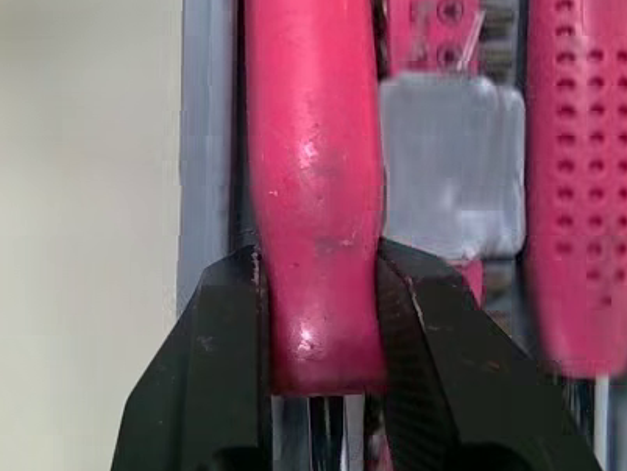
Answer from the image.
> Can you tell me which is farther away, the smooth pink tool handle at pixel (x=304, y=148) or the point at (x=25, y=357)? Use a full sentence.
Of the smooth pink tool handle at pixel (x=304, y=148) and the point at (x=25, y=357), the one sitting further away is the point at (x=25, y=357).
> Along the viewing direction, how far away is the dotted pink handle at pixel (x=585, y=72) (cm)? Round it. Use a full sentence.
The depth of the dotted pink handle at pixel (x=585, y=72) is 11 centimetres.
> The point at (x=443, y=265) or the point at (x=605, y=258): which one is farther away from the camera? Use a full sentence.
Between the point at (x=443, y=265) and the point at (x=605, y=258), the object deeper in the scene is the point at (x=605, y=258).
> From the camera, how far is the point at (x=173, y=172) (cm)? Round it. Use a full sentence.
The point at (x=173, y=172) lies at roughly 12 centimetres from the camera.
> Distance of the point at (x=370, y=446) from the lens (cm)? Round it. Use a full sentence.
The point at (x=370, y=446) has a depth from the camera of 11 centimetres.
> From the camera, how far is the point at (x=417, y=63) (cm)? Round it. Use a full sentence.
The depth of the point at (x=417, y=63) is 11 centimetres.
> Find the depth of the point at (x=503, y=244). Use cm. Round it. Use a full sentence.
In camera coordinates, the point at (x=503, y=244) has a depth of 11 centimetres.
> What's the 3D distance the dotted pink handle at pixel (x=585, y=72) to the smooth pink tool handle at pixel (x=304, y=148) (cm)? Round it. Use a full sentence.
Measured in 3D, the distance from the dotted pink handle at pixel (x=585, y=72) to the smooth pink tool handle at pixel (x=304, y=148) is 5 centimetres.
